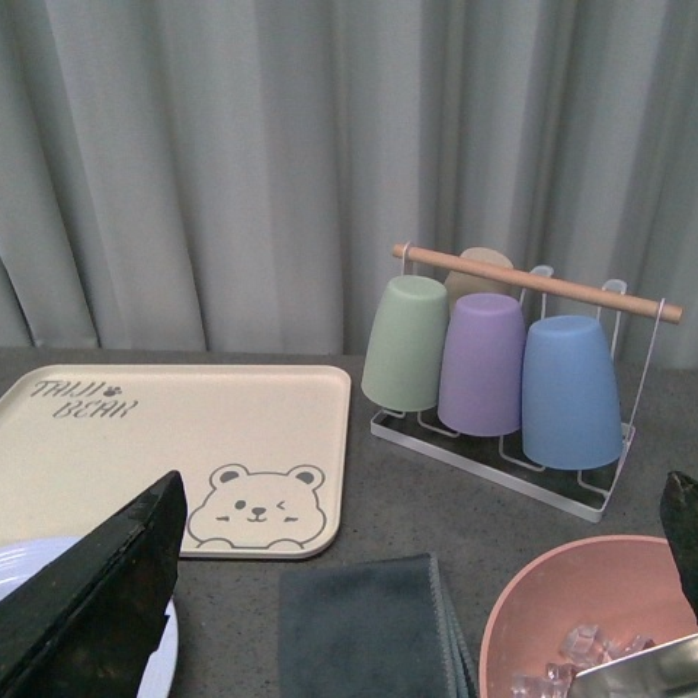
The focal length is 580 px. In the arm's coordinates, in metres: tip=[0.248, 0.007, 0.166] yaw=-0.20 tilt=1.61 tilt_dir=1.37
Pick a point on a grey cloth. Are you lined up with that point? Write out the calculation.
Grey cloth: pixel (368, 628)
Going straight down, the gripper lands: below the image
Offset right in the image ≈ -0.014 m
Offset up in the image ≈ 0.174 m
Image right, in the arm's axes = (cos(yaw), sin(yaw)) = (cos(-0.20), sin(-0.20)) = (0.980, -0.199)
Image up, in the arm's axes = (-sin(yaw), cos(yaw)) = (0.199, 0.980)
Move = offset right * image right + offset up * image up = -0.014 * (0.980, -0.199) + 0.174 * (0.199, 0.980) = (0.021, 0.173) m
Goal = tip + move = (0.248, 0.007) + (0.021, 0.173) = (0.269, 0.180) m
Distance to move = sqrt(0.021^2 + 0.173^2) = 0.174 m
Lined up (within 0.02 m)? 0.174 >= 0.02, so no
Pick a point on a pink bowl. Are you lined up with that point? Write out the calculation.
Pink bowl: pixel (617, 582)
Going straight down, the gripper lands: below the image
Offset right in the image ≈ 0.136 m
Offset up in the image ≈ 0.161 m
Image right, in the arm's axes = (cos(yaw), sin(yaw)) = (cos(-0.20), sin(-0.20)) = (0.980, -0.199)
Image up, in the arm's axes = (-sin(yaw), cos(yaw)) = (0.199, 0.980)
Move = offset right * image right + offset up * image up = 0.136 * (0.980, -0.199) + 0.161 * (0.199, 0.980) = (0.165, 0.131) m
Goal = tip + move = (0.248, 0.007) + (0.165, 0.131) = (0.413, 0.138) m
Distance to move = sqrt(0.165^2 + 0.131^2) = 0.211 m
Lined up (within 0.02 m)? 0.211 >= 0.02, so no
